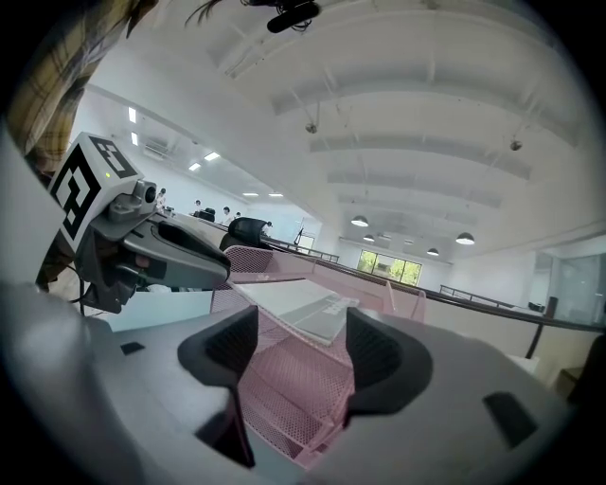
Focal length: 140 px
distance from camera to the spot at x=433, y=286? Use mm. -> 4718mm
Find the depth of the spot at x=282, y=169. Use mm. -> 3176mm
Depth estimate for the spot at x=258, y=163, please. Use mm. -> 2667mm
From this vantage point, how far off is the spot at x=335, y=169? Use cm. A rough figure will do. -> 390cm
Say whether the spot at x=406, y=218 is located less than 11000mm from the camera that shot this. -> yes
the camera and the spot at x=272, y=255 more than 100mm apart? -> yes
